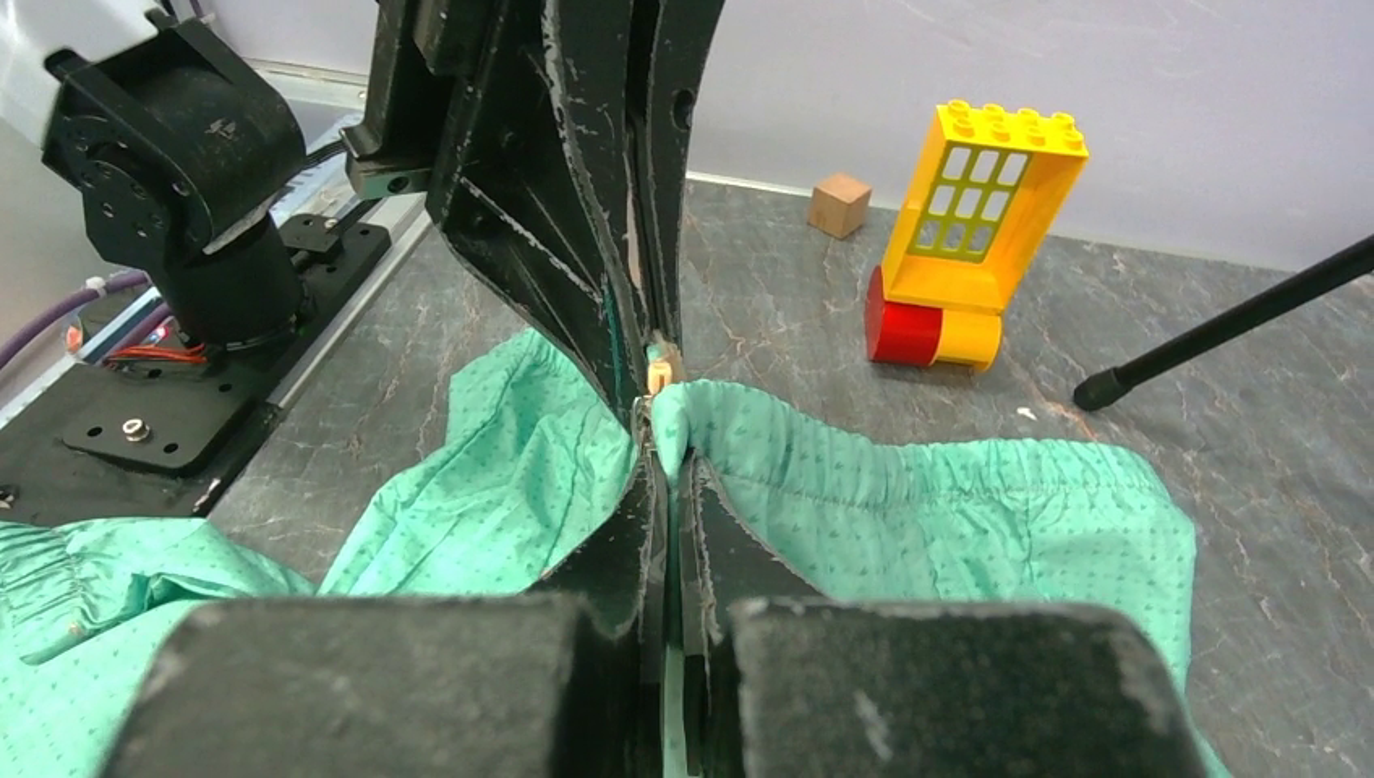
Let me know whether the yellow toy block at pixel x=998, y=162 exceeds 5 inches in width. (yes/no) no
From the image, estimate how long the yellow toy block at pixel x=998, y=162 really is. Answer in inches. 4.0
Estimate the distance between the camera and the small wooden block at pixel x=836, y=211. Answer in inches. 18.6
